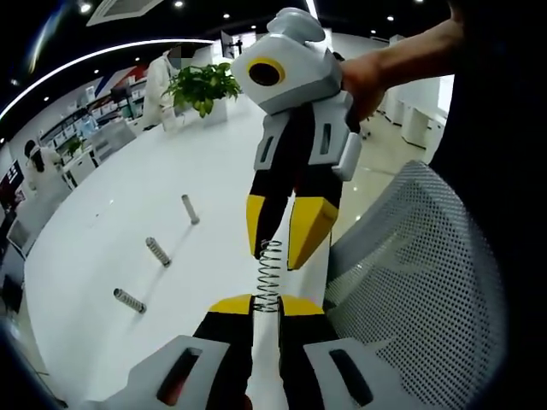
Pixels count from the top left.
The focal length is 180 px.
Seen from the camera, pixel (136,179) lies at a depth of 45.7 cm.
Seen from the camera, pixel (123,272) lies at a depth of 22.8 cm.
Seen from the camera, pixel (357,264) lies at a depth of 21.0 cm.
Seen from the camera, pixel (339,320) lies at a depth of 19.5 cm.
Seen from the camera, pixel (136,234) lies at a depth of 28.9 cm.
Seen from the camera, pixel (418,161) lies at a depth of 12.7 cm.
